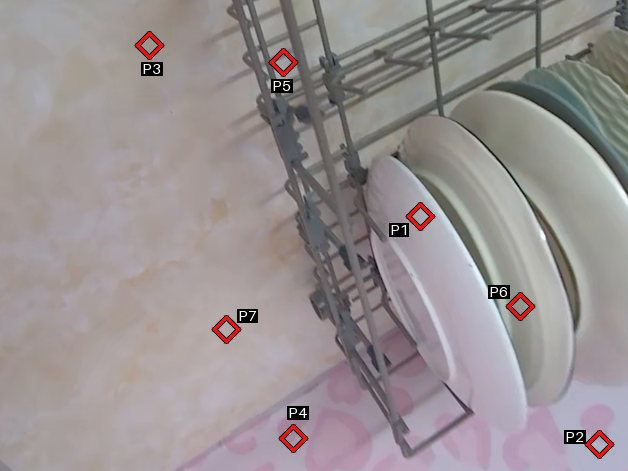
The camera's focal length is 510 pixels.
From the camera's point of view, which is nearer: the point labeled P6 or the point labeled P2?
The point labeled P6.
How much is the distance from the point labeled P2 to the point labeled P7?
14.7 inches.
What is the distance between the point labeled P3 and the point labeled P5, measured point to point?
3.8 inches.
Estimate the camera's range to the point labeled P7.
19.1 inches.
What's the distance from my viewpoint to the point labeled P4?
22.9 inches.
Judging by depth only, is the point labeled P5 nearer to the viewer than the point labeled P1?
No.
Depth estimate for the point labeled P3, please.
13.0 inches.
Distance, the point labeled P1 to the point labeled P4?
14.1 inches.
